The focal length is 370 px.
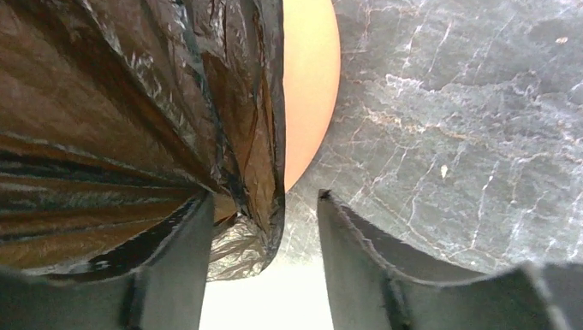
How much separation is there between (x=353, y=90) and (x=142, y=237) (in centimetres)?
15.7

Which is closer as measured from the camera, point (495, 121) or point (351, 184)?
point (495, 121)

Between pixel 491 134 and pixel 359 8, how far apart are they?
0.10 m

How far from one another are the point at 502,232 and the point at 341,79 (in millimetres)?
116

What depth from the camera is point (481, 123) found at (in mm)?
181

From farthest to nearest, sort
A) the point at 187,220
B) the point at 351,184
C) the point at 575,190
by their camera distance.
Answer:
the point at 351,184
the point at 575,190
the point at 187,220

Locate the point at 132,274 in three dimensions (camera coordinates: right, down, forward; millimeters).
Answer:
(-29, 20, 66)

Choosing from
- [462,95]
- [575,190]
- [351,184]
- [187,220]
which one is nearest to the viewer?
[187,220]

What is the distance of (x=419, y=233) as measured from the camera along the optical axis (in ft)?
0.63

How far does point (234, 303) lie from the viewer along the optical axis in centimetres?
25.2

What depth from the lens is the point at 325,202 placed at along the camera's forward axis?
128mm

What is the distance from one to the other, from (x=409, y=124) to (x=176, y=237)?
146mm

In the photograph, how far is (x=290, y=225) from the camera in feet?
0.77

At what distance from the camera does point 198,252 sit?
11.4 cm

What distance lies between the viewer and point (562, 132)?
164mm

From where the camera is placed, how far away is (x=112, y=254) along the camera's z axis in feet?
0.27

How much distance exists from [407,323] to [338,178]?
16.3 cm

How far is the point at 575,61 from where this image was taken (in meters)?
0.16

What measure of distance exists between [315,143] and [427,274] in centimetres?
15.5

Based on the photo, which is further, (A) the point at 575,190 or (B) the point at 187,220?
(A) the point at 575,190

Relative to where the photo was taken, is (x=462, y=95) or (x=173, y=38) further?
(x=462, y=95)

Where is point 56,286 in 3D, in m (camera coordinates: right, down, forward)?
(-0.027, 0.014, 0.041)

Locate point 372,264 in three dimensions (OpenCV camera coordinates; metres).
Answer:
(0.016, 0.020, 0.077)
